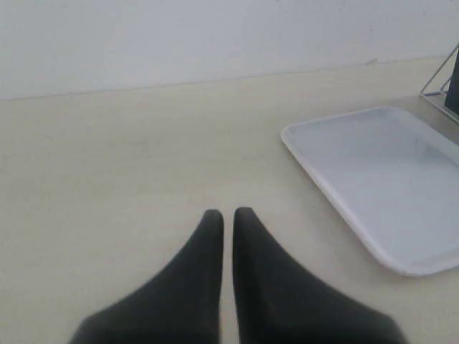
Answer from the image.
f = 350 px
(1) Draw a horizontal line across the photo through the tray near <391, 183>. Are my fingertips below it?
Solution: Yep
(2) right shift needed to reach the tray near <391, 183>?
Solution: Yep
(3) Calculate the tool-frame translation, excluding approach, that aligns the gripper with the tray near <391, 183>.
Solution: 18.2 centimetres right, 9.7 centimetres down
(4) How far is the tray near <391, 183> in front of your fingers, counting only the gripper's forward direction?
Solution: 26.4 centimetres
